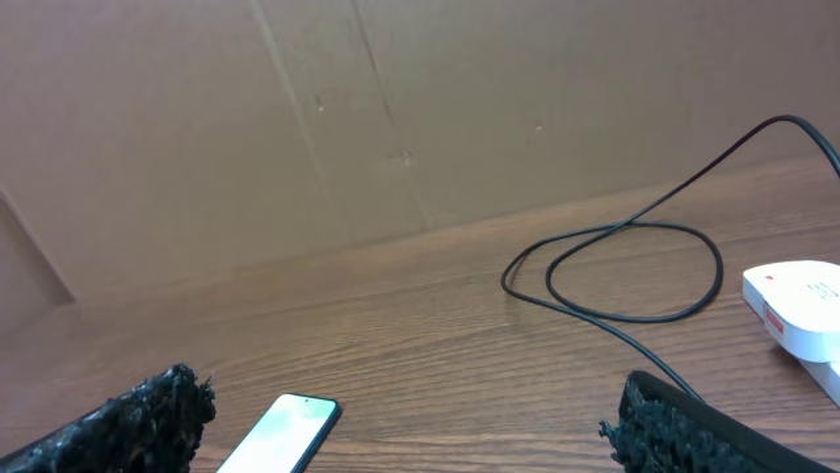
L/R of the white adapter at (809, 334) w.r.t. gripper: Right.
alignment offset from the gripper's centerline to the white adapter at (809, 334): 0.226 meters right, 0.083 meters down.
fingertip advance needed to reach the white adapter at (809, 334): 0.128 meters.
